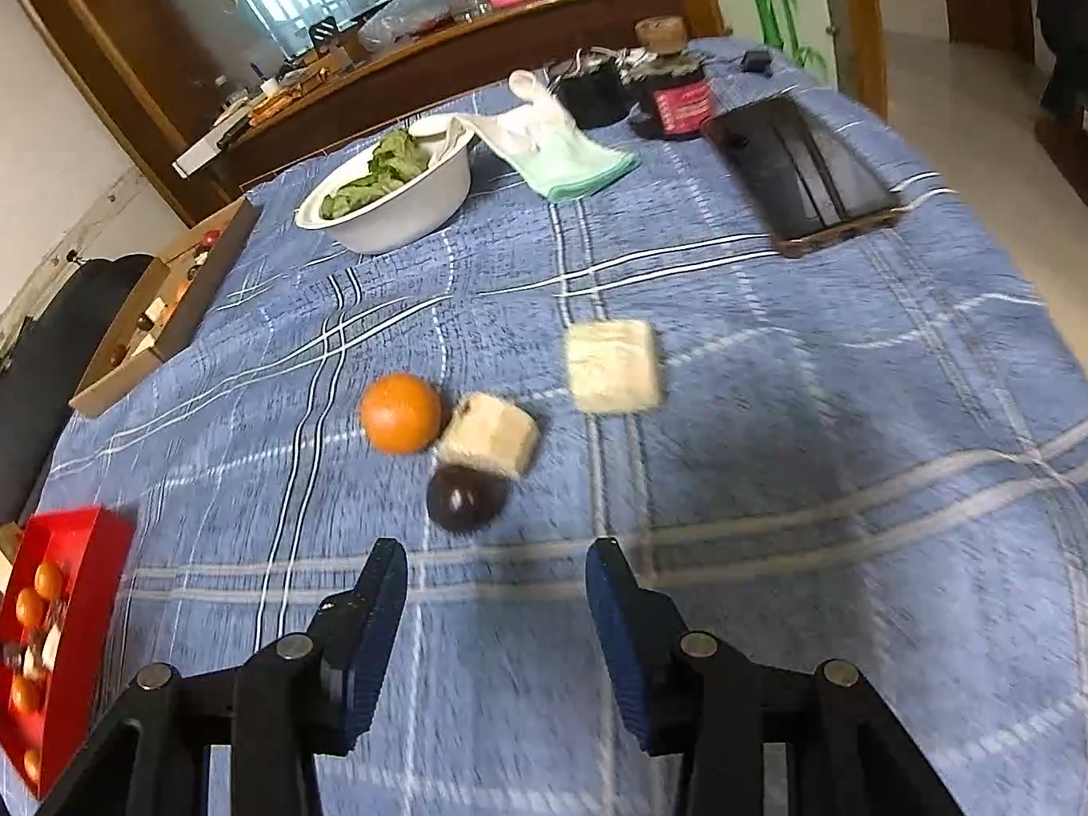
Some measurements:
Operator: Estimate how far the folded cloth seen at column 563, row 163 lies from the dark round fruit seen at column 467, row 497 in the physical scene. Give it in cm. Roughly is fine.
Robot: 23 centimetres
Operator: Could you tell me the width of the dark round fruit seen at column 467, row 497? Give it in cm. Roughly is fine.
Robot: 3 centimetres
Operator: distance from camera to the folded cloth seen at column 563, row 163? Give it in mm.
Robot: 283 millimetres
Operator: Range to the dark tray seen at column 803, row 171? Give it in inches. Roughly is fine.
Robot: 8 inches
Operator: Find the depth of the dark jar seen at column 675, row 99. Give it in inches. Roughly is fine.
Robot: 10 inches
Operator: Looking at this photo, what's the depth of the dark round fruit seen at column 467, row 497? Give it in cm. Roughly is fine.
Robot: 17 centimetres
